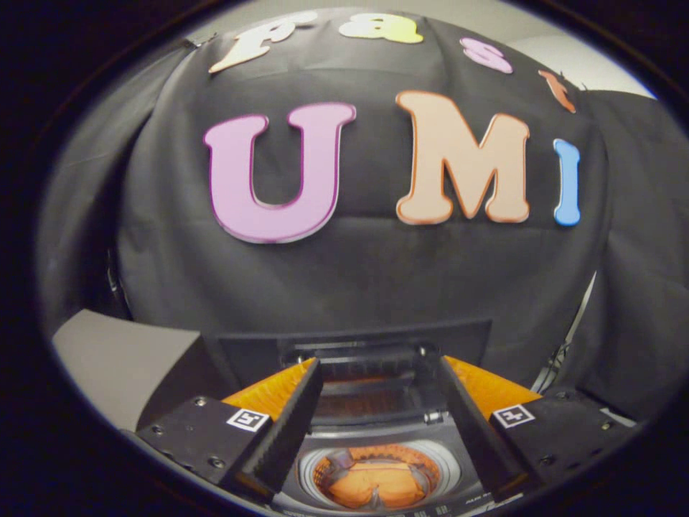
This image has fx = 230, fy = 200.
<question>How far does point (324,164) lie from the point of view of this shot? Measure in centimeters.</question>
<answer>It's about 38.4 cm away.</answer>
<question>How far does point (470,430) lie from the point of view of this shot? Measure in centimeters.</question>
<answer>It's about 6.0 cm away.</answer>
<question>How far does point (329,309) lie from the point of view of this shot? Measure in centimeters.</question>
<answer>It's about 46.1 cm away.</answer>
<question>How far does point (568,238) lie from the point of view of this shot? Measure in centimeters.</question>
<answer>It's about 46.1 cm away.</answer>
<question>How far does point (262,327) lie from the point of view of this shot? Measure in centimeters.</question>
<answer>It's about 46.4 cm away.</answer>
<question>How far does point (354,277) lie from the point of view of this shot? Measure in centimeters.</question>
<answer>It's about 44.7 cm away.</answer>
